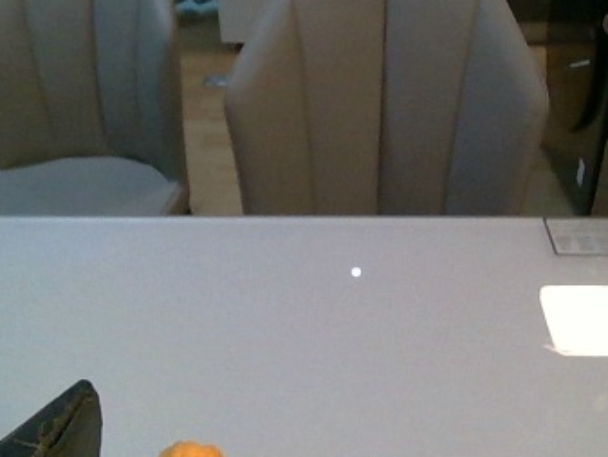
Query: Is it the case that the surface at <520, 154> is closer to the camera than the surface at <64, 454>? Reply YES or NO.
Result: NO
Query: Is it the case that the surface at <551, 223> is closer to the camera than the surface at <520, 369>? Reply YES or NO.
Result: NO
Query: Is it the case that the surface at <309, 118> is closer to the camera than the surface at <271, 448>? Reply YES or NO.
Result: NO
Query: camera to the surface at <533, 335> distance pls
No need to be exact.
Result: Relative to the camera, the surface at <533, 335> sits at a depth of 650mm.
